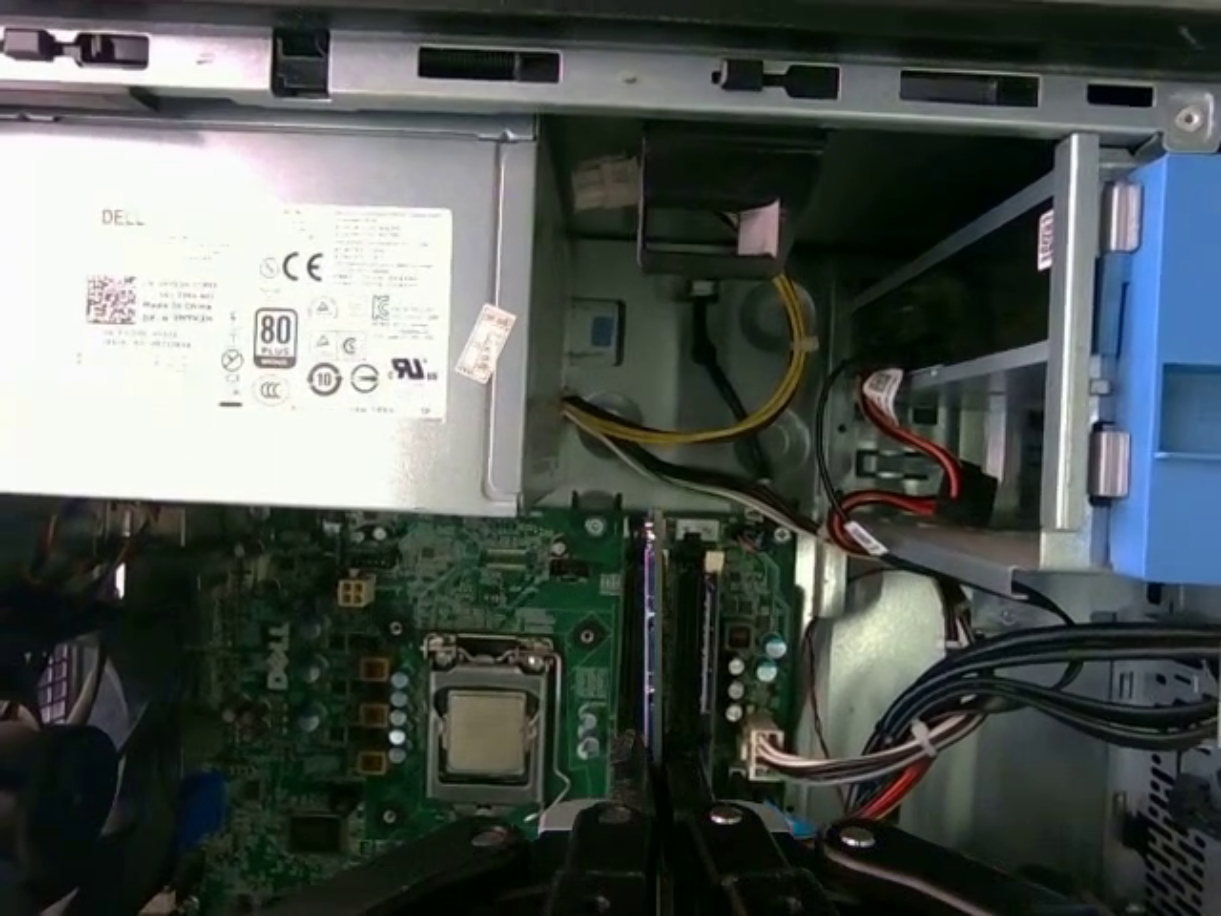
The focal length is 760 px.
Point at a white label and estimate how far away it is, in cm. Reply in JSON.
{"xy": [290, 310], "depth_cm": 15.3}
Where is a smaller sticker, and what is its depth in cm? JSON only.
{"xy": [489, 334], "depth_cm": 15.3}
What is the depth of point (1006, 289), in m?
0.180
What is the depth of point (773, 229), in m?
0.155
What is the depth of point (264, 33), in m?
0.142
